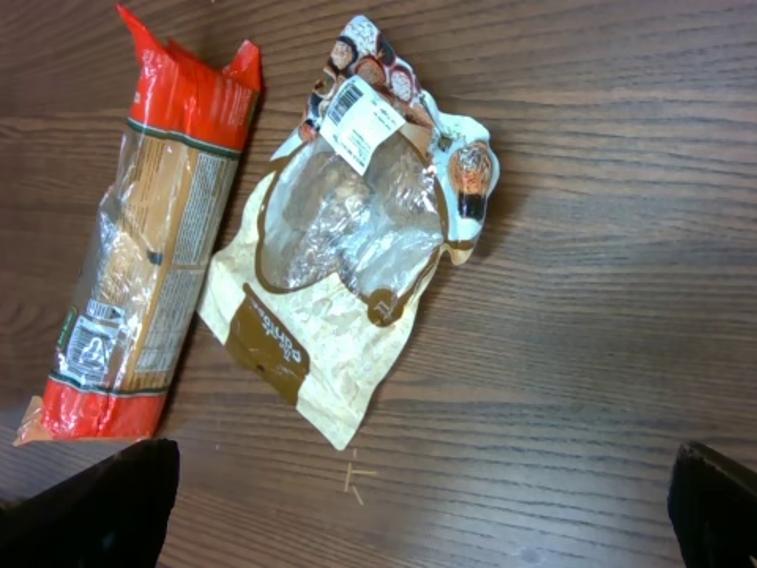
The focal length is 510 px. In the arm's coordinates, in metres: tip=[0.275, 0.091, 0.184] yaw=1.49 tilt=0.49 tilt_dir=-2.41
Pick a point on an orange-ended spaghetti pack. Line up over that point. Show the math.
Orange-ended spaghetti pack: pixel (194, 101)
Spot straight below the gripper: (552, 315)
Error right in the image ≈ -0.204 m
Error up in the image ≈ 0.120 m
Image right, in the arm's axes = (cos(yaw), sin(yaw)) = (cos(1.49), sin(1.49)) = (0.081, 0.997)
Image up, in the arm's axes = (-sin(yaw), cos(yaw)) = (-0.997, 0.081)
Move = error right × image right + error up × image up = -0.204 × (0.081, 0.997) + 0.120 × (-0.997, 0.081) = (-0.136, -0.194) m
Target = tip + move = (0.275, 0.091) + (-0.136, -0.194) = (0.139, -0.103) m
Length of the move = √((-0.136)² + (-0.194)²) = 0.237 m
Lined up already (within 0.02 m)? 0.237 ≥ 0.02, so no
